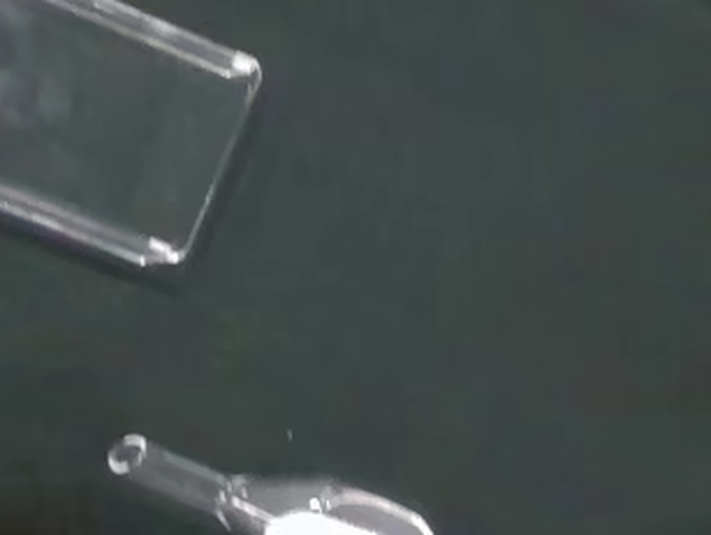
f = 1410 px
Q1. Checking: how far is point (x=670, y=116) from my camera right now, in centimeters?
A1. It's roughly 59.2 cm from the lens.

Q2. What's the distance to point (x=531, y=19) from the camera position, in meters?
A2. It's 0.594 m away.

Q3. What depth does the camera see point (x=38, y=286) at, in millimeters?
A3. 460 mm.

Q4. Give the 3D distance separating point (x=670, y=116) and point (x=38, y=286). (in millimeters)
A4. I get 278 mm.

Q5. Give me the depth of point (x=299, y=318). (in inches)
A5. Depth: 19.1 in.

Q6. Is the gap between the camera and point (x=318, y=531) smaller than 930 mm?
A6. Yes

